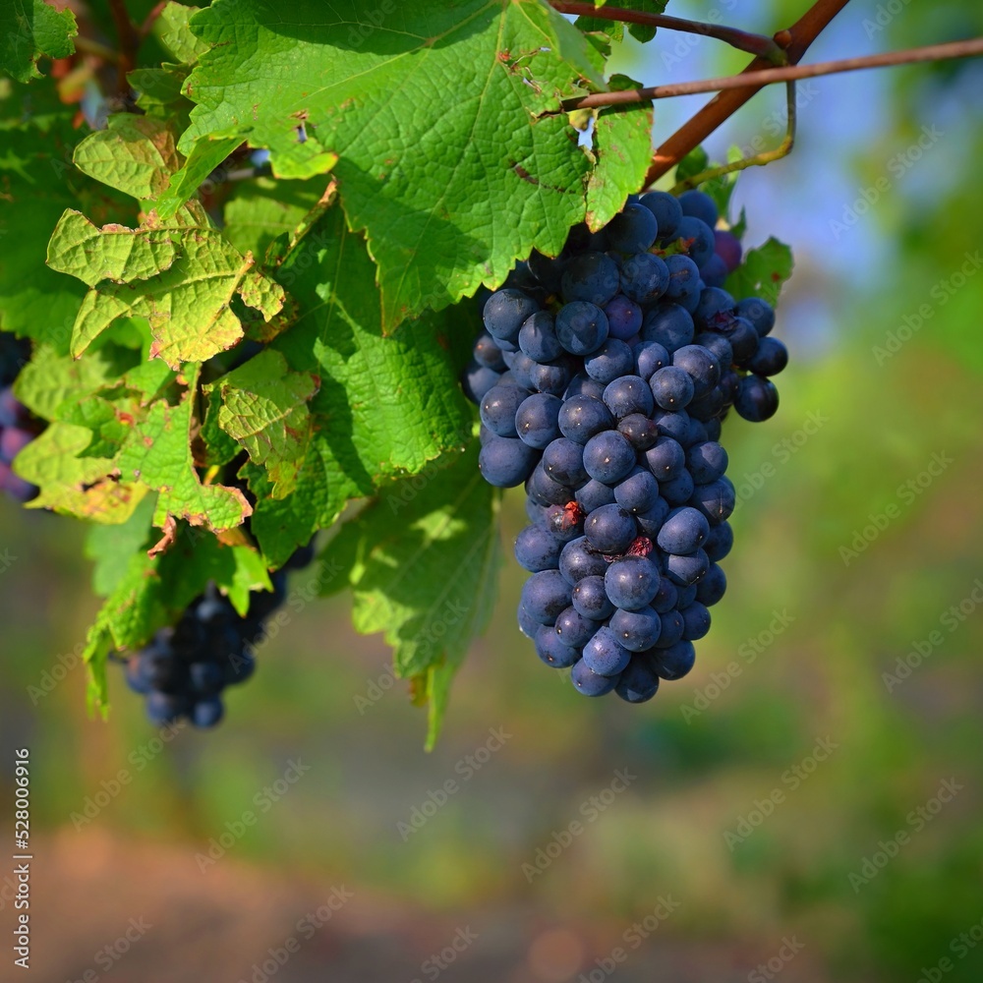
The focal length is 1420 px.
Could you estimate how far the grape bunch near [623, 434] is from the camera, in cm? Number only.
38.5
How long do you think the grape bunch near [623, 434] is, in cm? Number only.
13.8
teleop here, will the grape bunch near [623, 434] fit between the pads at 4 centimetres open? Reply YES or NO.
NO.
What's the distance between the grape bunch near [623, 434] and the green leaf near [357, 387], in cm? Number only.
7.8
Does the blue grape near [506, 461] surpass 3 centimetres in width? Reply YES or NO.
NO.
